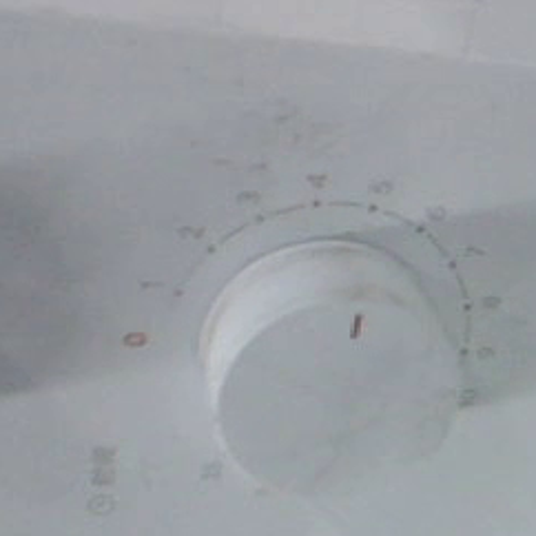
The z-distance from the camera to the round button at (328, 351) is 15.7 centimeters.
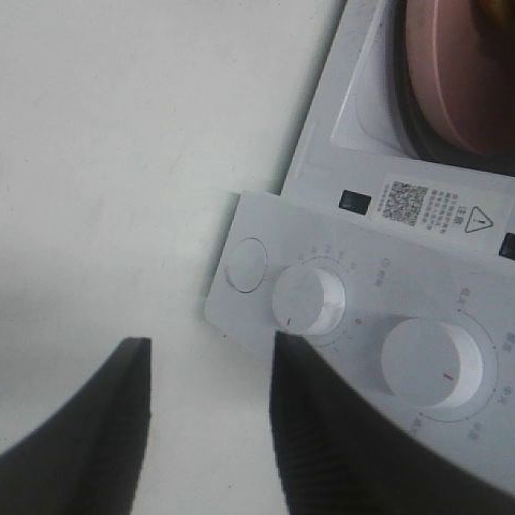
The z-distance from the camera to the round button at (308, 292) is 28.7 centimeters.
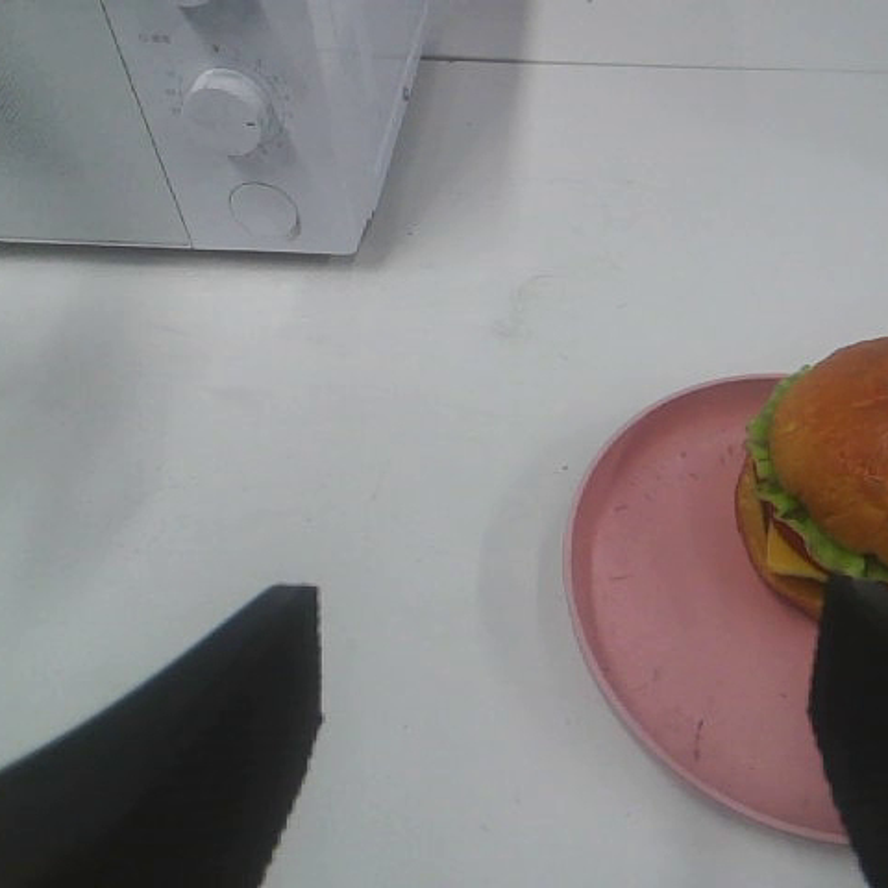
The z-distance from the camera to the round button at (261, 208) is 50.0 centimeters.
